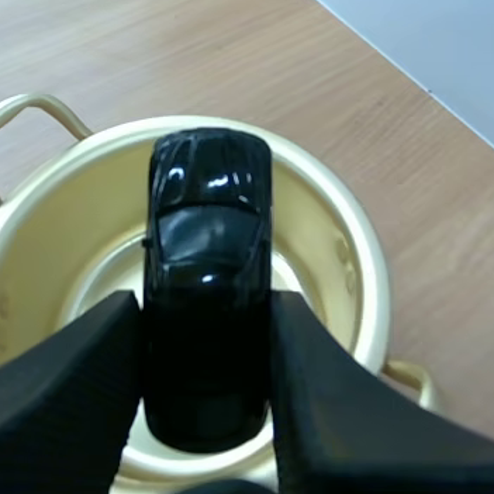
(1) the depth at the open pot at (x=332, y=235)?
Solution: 22.7 cm.
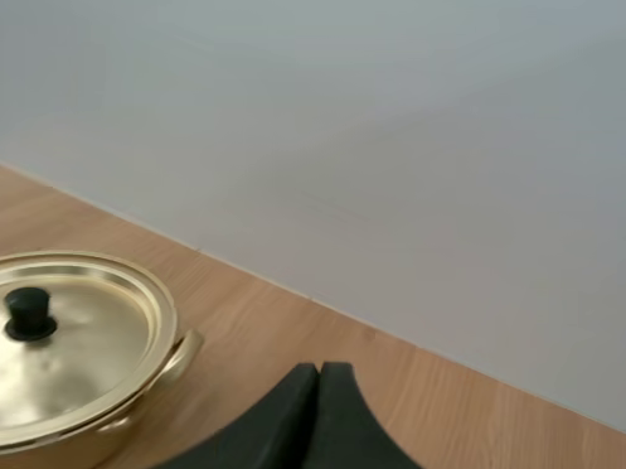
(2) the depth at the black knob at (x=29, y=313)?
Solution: 28.7 cm.
